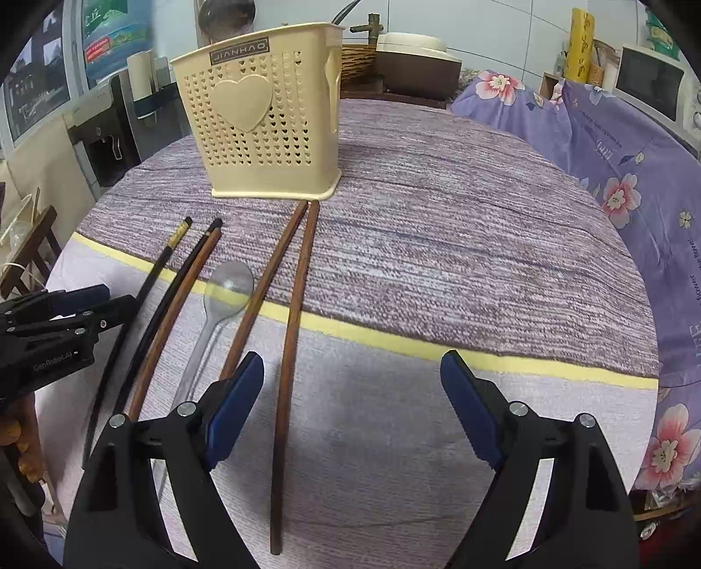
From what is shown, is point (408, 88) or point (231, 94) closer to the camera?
point (231, 94)

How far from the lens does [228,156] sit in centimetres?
20.8

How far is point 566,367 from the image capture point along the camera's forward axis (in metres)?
0.122

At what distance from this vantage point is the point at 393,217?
21.4cm

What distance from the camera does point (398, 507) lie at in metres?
0.088

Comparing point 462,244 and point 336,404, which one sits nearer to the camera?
point 336,404

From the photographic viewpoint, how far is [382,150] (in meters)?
0.302

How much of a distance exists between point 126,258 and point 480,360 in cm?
30.1

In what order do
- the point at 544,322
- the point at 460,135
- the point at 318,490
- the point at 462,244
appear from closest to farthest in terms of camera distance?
the point at 318,490
the point at 544,322
the point at 462,244
the point at 460,135

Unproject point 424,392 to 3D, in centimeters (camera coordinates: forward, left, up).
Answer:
(12.5, -3.7, -5.6)

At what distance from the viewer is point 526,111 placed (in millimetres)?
485

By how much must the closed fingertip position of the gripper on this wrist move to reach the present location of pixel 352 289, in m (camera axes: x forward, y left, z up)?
(0.039, 0.000, 0.032)

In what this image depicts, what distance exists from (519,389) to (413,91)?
2.338ft

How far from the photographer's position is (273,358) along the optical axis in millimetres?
139

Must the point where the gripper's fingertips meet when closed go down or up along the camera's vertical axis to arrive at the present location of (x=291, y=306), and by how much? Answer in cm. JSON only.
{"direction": "up", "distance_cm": 2.2}

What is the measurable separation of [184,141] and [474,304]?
0.532 metres

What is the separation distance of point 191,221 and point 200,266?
0.068 meters

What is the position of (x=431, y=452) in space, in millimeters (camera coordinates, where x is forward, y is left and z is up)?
(105, -38, -80)

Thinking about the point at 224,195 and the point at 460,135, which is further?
the point at 460,135

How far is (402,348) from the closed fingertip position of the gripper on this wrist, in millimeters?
30

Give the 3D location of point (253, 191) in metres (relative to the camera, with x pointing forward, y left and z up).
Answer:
(0.236, 0.093, 0.087)

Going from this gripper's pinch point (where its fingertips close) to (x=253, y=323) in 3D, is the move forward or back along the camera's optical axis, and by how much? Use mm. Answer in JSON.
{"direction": "forward", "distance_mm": 22}

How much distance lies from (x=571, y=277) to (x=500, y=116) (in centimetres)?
57.8

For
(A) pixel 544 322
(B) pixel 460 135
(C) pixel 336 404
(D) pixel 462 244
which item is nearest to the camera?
(C) pixel 336 404

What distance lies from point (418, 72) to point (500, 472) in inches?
29.23

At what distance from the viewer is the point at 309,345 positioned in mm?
144

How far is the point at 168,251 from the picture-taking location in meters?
0.189
